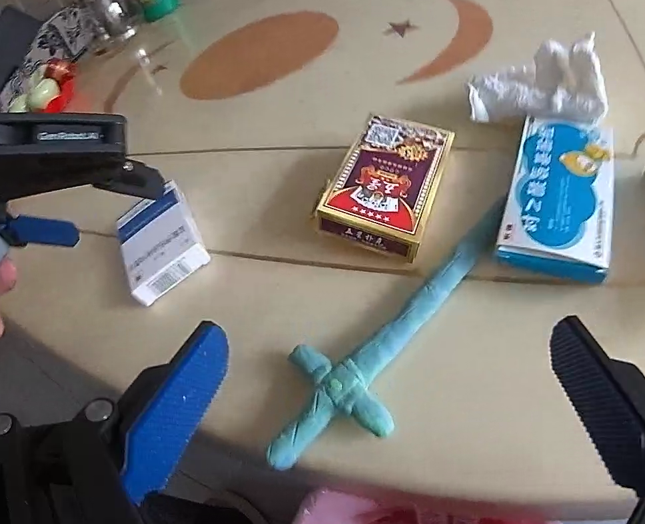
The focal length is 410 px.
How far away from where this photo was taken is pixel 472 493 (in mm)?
162

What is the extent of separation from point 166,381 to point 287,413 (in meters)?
0.135

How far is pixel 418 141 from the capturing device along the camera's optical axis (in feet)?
0.817

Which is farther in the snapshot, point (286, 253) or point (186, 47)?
point (186, 47)

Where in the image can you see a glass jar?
(110,6)

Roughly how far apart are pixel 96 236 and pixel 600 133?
428 mm

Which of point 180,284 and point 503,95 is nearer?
point 503,95

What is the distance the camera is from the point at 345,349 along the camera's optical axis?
0.221 metres

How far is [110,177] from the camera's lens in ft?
0.613

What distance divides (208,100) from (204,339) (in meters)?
0.378

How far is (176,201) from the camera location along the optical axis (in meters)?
0.301

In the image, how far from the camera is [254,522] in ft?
1.919

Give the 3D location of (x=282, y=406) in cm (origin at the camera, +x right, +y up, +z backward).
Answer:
(-2.4, -7.9, -21.6)

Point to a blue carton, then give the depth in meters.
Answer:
[563,196], 0.197 meters

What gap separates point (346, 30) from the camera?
1.360 feet

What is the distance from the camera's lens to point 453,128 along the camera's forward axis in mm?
280

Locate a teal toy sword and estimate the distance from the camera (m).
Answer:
(397,332), 0.202 m

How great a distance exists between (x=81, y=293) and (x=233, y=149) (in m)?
0.190

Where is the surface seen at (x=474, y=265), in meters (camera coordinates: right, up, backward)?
(0.085, -0.003, -0.220)
